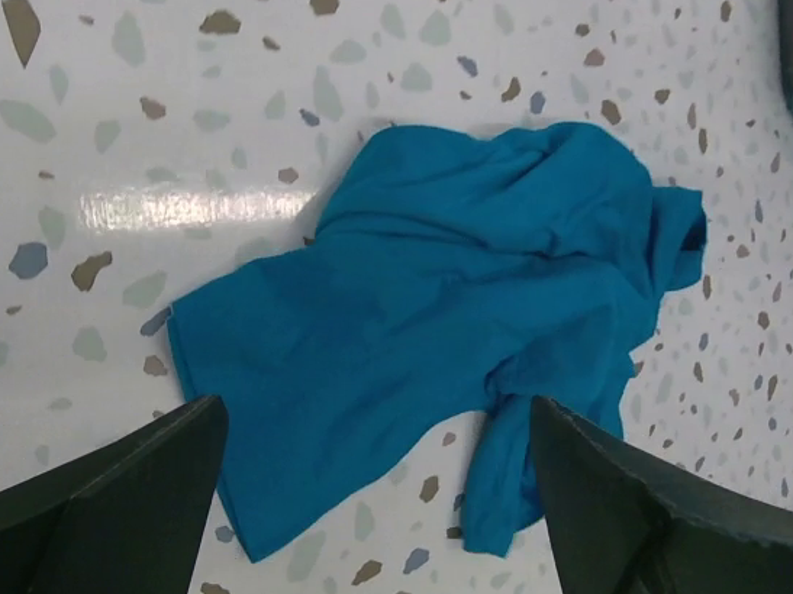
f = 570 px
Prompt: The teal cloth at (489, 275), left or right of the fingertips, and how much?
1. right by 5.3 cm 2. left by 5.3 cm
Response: 1.

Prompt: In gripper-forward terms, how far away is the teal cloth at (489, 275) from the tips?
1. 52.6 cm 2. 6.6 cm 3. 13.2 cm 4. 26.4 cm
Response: 3.

